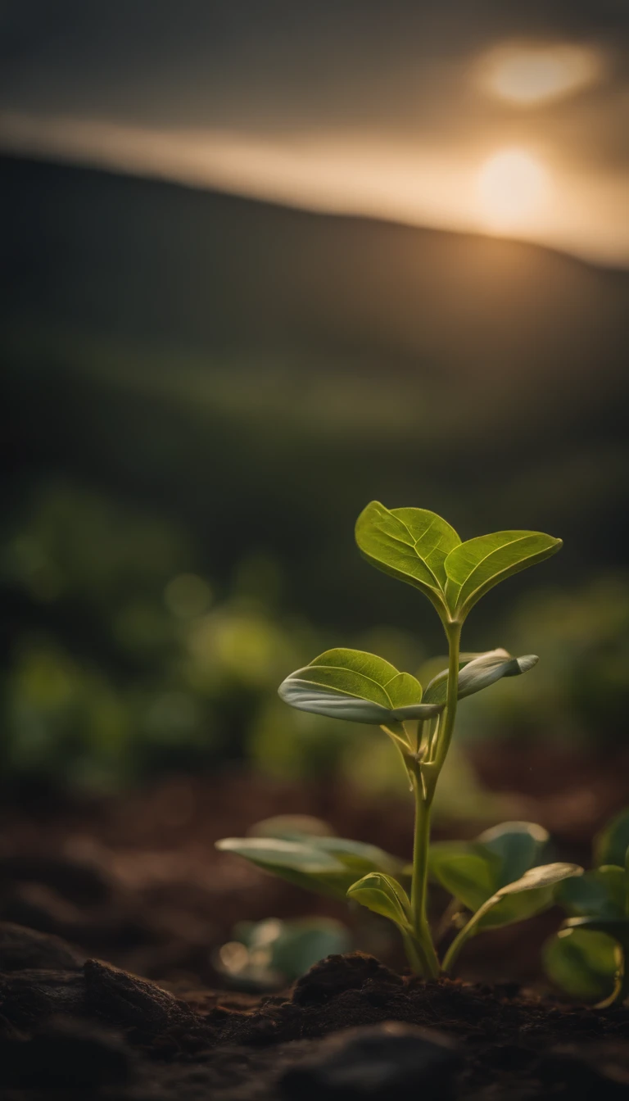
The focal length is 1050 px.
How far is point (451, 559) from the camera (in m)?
0.256
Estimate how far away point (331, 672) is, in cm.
26.2
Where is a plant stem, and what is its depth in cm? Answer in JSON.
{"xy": [425, 804], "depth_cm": 26.5}
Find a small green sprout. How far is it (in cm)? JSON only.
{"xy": [422, 745], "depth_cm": 28.2}
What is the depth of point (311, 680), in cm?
25.8
